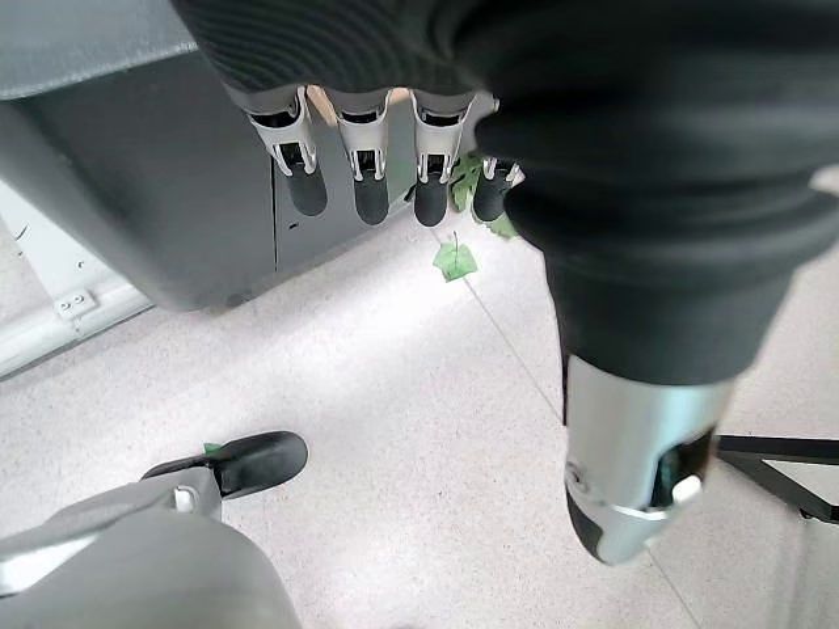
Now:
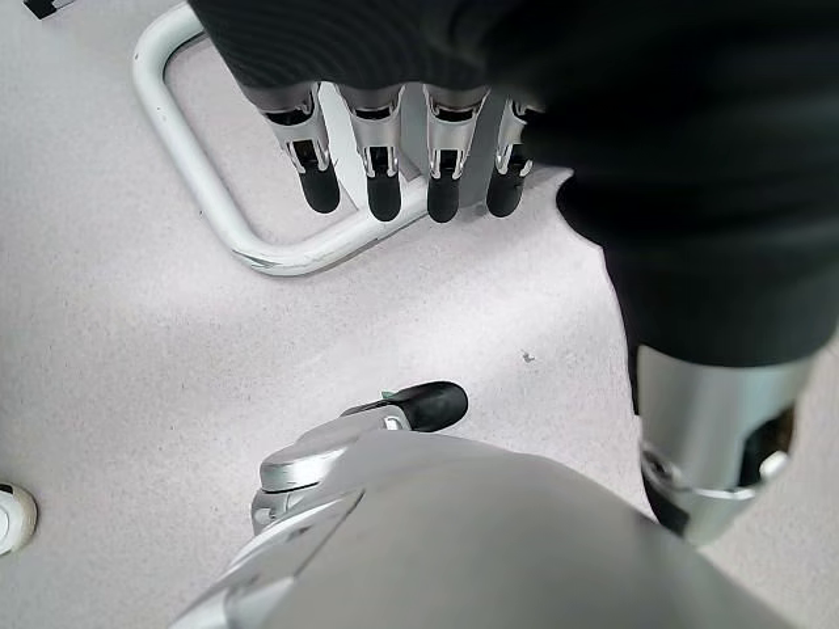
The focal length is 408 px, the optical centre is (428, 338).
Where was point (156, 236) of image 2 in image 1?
out of view
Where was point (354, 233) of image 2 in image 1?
[29, 343]
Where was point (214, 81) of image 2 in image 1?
out of view
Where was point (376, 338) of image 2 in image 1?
[68, 477]
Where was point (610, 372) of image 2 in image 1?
[369, 488]
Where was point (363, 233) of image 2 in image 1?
[44, 342]
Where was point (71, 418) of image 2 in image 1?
out of view
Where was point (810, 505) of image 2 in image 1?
[553, 599]
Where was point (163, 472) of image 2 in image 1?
out of view
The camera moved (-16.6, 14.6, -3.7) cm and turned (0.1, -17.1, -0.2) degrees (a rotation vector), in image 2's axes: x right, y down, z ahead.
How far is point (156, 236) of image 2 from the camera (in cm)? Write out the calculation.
Match in image 1: out of view, so can't triangulate
Depth ≈ 57.7 cm
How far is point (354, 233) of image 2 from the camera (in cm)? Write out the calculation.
Match in image 1: (29, 343)
Lens distortion: small
Without the rotation = (29, 343) rotated by (-0.1, 17.1, 0.2) degrees = (218, 342)
Shift in x = 218 - 354 = -136 px
Pixels from centre = 218 - 428 = -210 px
Depth = (focal length · move right - pixels from centre · move ahead) / shift = (408 · (-16.6) - (-210) · (-3.7)) / (-136) = (-6772.8 - 777) / (-136) = -7549.8 / (-136) = 55.5 cm
